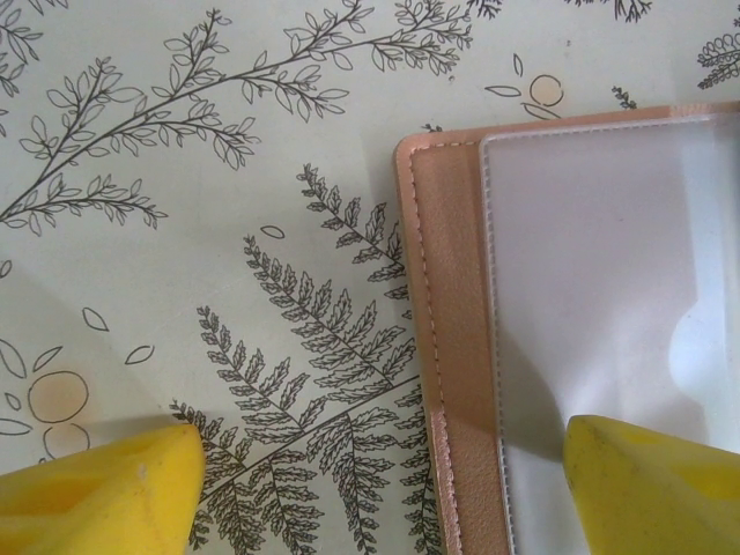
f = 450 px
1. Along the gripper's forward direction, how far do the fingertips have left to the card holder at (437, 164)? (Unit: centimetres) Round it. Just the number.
3
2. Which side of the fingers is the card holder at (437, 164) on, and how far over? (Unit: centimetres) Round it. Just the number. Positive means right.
1
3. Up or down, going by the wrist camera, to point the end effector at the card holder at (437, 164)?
up
